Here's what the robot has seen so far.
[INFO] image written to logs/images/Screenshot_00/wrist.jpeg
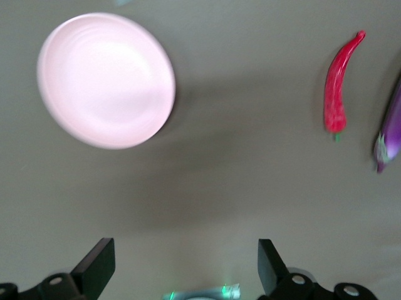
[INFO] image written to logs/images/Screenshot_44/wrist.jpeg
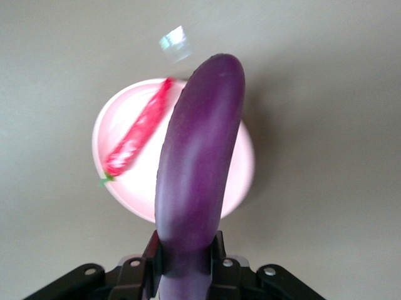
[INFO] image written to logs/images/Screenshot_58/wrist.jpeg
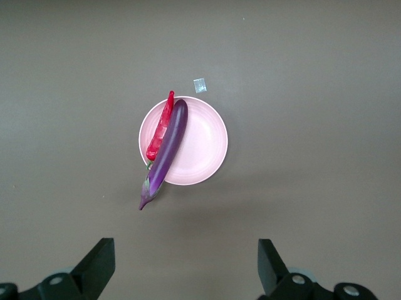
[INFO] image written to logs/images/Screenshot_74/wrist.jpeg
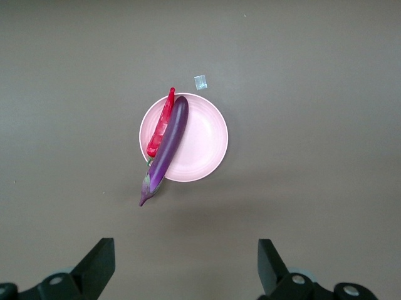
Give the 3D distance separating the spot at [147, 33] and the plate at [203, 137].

26.6 cm.

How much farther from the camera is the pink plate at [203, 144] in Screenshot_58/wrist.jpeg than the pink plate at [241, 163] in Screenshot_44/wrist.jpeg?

26.5 cm.

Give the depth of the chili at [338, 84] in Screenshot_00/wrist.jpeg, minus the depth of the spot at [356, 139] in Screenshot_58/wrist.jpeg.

-16.1 cm.

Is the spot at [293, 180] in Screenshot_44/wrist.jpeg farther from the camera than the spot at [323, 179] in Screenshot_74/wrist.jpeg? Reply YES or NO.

NO.

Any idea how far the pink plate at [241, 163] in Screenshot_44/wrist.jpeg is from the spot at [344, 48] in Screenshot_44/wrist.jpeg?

15.7 cm.

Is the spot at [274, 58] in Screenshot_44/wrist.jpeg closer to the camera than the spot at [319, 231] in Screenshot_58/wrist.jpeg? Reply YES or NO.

YES.

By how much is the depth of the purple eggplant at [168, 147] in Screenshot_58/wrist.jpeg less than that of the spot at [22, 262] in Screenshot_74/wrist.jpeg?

10.2 cm.

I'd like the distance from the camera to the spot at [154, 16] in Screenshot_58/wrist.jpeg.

53.4 cm.

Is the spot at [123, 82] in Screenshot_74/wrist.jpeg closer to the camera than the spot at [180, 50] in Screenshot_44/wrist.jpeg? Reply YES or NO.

NO.

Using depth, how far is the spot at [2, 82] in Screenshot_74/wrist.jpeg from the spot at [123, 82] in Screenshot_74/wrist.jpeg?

28.7 cm.

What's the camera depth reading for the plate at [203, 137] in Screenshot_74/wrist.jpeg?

55.0 cm.

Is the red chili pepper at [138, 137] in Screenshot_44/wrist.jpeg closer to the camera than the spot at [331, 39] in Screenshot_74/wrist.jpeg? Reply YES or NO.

YES.

